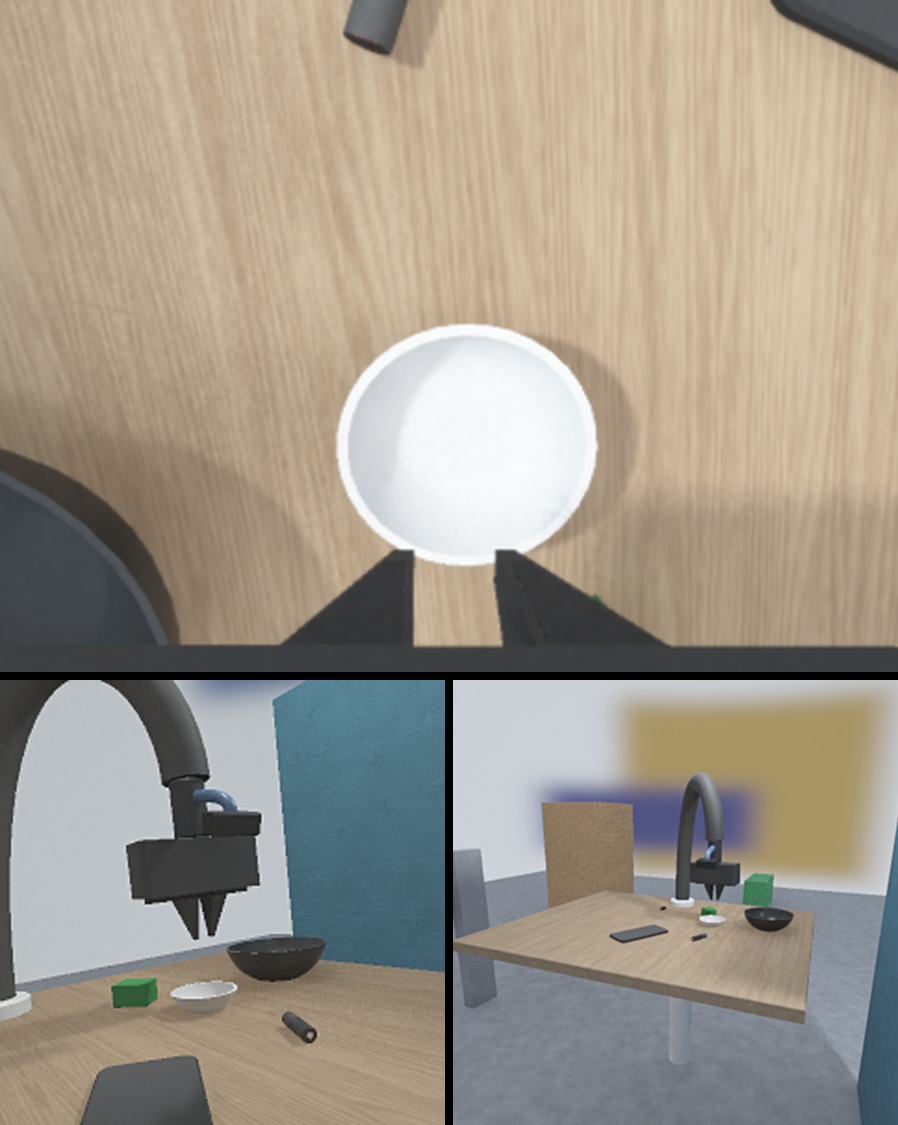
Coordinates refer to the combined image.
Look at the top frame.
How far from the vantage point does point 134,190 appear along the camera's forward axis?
0.181m

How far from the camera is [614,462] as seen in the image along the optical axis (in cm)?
20.4

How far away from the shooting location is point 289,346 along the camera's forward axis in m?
0.193

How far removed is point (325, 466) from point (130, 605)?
0.090 m

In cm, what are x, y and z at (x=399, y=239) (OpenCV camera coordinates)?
(-1.6, -3.0, 18.7)

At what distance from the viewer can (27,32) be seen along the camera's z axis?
0.563 feet

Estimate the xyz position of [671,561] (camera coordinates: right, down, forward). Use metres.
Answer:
(0.079, 0.082, 0.213)

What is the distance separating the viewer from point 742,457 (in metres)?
0.205

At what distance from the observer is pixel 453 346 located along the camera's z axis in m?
0.181

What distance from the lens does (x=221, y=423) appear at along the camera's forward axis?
0.650ft

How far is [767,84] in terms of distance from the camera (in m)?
0.180

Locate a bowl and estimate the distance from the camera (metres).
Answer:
(467, 444), 0.197 metres
